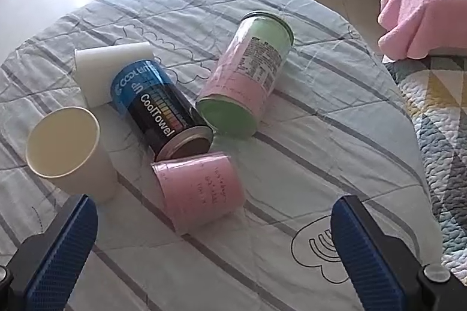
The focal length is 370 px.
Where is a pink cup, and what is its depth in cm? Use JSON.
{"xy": [204, 190], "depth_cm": 29.9}
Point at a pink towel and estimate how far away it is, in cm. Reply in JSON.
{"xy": [433, 9], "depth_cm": 74.5}
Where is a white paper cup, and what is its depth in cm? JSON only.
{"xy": [67, 155], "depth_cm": 30.9}
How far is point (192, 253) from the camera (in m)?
0.32
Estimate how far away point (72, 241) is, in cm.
9.6
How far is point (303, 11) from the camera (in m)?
0.50
